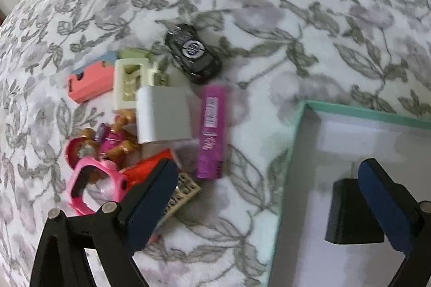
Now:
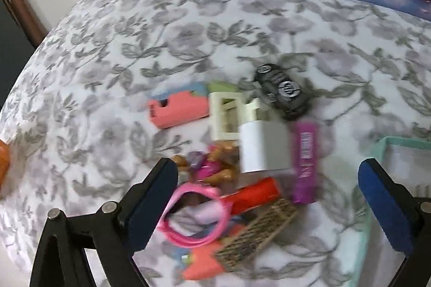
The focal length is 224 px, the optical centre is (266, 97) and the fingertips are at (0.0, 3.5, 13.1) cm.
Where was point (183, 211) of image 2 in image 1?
[96, 187]
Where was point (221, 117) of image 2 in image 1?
[126, 85]
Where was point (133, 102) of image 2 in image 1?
[59, 79]
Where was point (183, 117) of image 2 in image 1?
[96, 89]
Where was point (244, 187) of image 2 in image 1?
[143, 160]
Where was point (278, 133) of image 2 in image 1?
[177, 98]
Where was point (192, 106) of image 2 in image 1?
[103, 77]
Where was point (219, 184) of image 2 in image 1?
[119, 157]
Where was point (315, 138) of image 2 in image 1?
[223, 103]
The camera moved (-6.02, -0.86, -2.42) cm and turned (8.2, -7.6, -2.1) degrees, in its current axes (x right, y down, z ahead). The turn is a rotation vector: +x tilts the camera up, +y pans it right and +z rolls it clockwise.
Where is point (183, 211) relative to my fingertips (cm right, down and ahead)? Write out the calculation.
Match in image 1: (96, 187)
Lens distortion: too large to triangulate
Depth by eye ≈ 18.2 cm
Right of the camera ≈ -7.9 cm
Down from the camera ≈ 10.9 cm
Offset = (right, down, depth) - fingertips = (-7.9, 10.9, 18.2) - (0.0, 3.5, 13.1) = (-7.9, 7.4, 5.1) cm
Is that point where the fingertips would close? no
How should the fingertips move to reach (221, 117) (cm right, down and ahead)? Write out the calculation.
Match in image 1: (126, 85)
Lens distortion: too large to triangulate
Depth by eye ≈ 20.6 cm
Right of the camera = (x - centre x) · depth / focal length = (221 - 266) · 20.6 / 224 = -4.1 cm
Down from the camera = (y - centre y) · depth / focal length = (117 - 97) · 20.6 / 224 = 1.8 cm
Offset = (right, down, depth) - fingertips = (-4.1, 1.8, 20.6) - (0.0, 3.5, 13.1) = (-4.1, -1.7, 7.5) cm
Is that point where the fingertips would close? no
